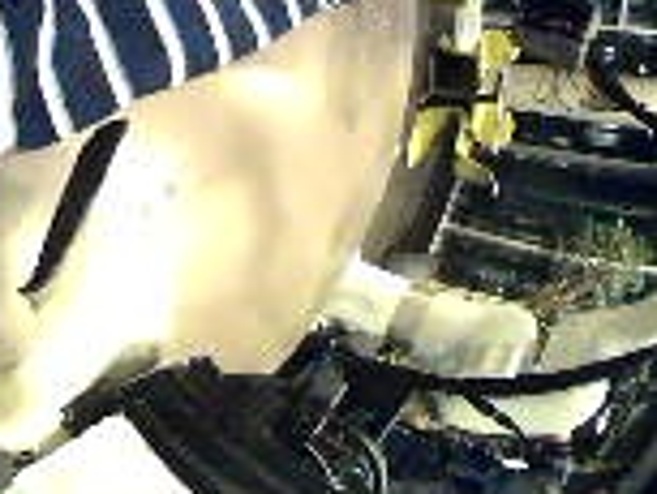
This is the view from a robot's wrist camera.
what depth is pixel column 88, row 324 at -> 164 mm.
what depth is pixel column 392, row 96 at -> 376 mm.
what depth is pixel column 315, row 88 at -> 238 mm.
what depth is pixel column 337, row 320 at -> 550 mm.
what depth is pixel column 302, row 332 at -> 406 mm.
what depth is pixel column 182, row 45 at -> 112 mm.
